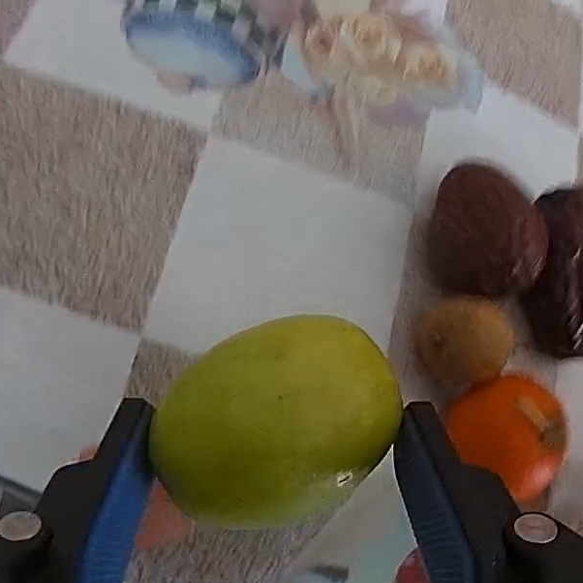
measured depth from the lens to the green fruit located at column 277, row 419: 9.7 centimetres.
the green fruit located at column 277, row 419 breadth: 4.8 centimetres.
